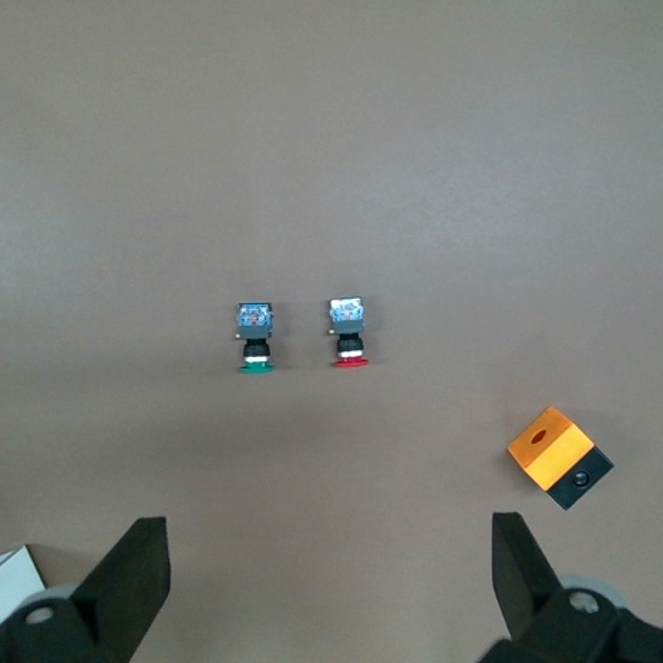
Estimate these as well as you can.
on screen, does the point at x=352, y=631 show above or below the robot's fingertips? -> below
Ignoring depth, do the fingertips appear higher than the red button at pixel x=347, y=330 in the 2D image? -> no
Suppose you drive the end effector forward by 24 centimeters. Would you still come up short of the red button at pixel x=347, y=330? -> yes
